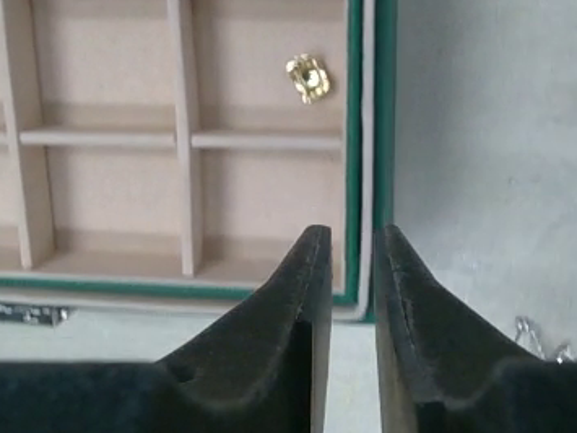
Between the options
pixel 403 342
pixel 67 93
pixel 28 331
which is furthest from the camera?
pixel 28 331

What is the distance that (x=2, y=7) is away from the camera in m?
0.195

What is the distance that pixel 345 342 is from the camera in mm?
268

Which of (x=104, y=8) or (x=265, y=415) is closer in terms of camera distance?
(x=265, y=415)

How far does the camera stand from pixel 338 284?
0.200m

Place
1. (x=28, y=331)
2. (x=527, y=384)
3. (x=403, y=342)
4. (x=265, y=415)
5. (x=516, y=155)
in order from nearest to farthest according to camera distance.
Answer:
1. (x=527, y=384)
2. (x=265, y=415)
3. (x=403, y=342)
4. (x=516, y=155)
5. (x=28, y=331)

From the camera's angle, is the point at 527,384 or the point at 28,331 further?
the point at 28,331

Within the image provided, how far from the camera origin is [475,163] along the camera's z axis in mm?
239

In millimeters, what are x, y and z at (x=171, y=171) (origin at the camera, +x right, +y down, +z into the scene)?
(-34, -14, 215)

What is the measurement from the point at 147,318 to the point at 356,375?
8.3 cm

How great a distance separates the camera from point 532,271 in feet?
0.806

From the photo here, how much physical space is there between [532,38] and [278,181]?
0.317 ft

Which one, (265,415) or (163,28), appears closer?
(265,415)

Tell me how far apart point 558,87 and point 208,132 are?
117 mm

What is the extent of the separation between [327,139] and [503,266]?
9.5cm

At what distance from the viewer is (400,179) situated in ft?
0.805

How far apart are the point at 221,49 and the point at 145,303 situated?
2.97 inches

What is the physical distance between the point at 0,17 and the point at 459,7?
0.138 metres

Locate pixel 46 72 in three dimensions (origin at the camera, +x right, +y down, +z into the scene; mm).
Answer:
(-71, -43, 214)

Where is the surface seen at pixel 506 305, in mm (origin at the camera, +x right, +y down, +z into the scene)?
(79, 32, 251)

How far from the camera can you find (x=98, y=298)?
8.32 inches

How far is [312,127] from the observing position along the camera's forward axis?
0.203 metres

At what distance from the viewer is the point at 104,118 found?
21.5 cm
